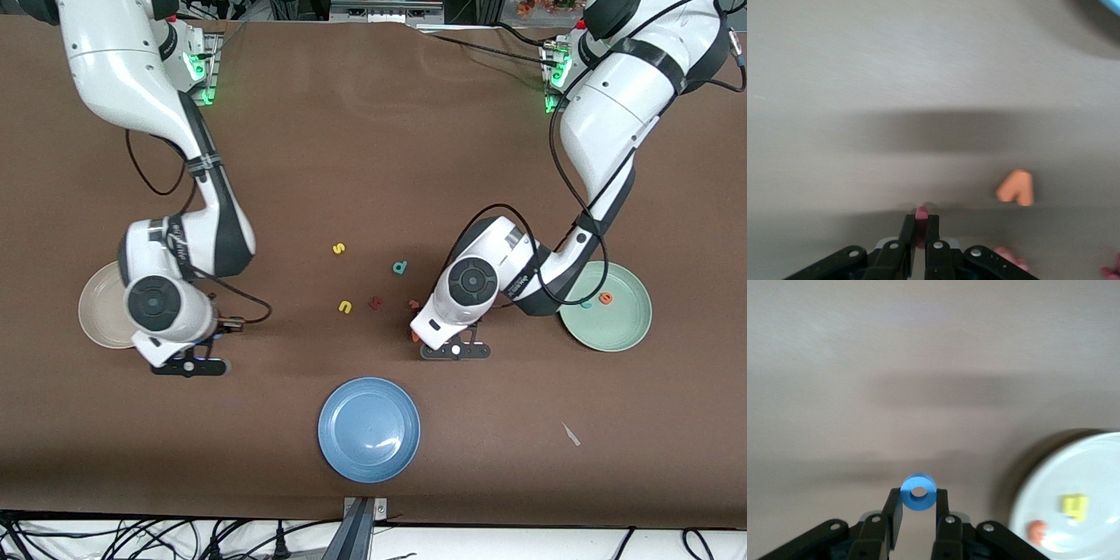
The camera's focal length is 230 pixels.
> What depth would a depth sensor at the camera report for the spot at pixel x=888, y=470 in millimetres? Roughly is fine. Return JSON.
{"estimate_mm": 228}
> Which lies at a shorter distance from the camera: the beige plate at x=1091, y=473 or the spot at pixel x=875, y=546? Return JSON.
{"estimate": "spot at pixel x=875, y=546"}
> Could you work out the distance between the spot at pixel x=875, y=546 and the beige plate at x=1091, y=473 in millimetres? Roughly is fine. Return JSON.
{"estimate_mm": 251}
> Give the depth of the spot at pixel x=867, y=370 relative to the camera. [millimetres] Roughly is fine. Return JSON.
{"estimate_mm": 201}
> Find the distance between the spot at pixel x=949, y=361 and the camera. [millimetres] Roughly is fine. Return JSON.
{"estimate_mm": 206}
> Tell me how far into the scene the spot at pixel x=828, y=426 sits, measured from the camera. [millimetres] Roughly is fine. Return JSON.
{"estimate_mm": 210}
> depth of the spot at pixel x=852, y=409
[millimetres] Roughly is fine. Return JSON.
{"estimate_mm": 208}
